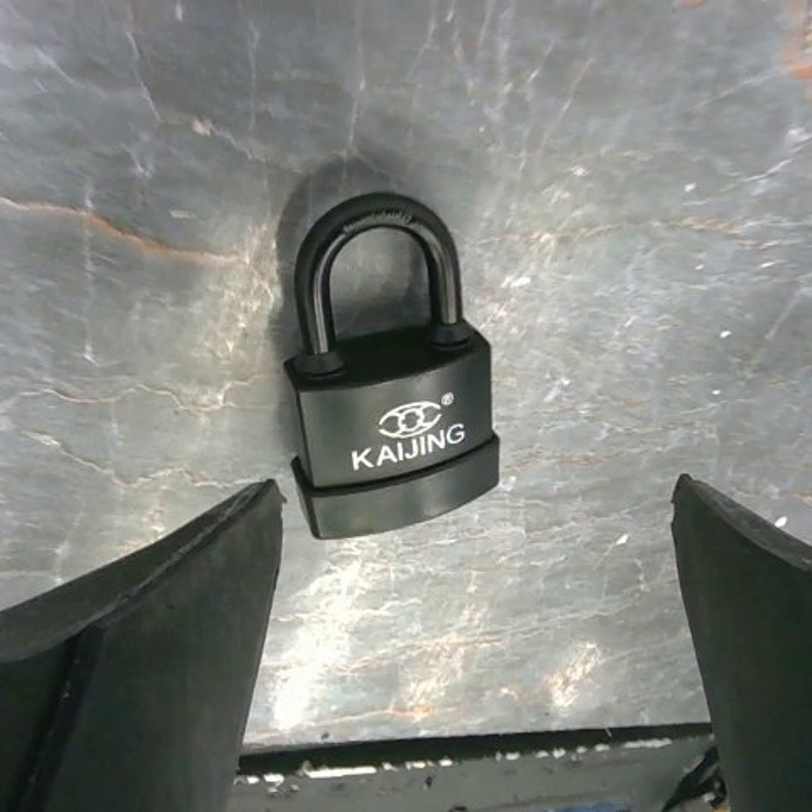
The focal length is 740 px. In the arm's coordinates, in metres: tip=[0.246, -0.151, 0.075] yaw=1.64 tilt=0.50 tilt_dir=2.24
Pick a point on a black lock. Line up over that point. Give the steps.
Black lock: at (395, 464)
Where the gripper would land: (406, 389)
Error right in the picture ≈ -0.005 m
Error up in the picture ≈ -0.022 m
Picture right, in the arm's axes = (cos(yaw), sin(yaw)) = (cos(1.64), sin(1.64)) = (-0.069, 0.998)
Picture up, in the arm's axes = (-sin(yaw), cos(yaw)) = (-0.998, -0.069)
Move = error right * picture right + error up * picture up = -0.005 * (-0.069, 0.998) + (-0.022) * (-0.998, -0.069) = (0.022, -0.003) m
Goal = tip + move = (0.246, -0.151) + (0.022, -0.003) = (0.268, -0.154) m
Length of the move = sqrt(0.022^2 + (-0.003)^2) = 0.022 m
Lined up before the move (within 0.02 m)? 0.022 >= 0.02, so no
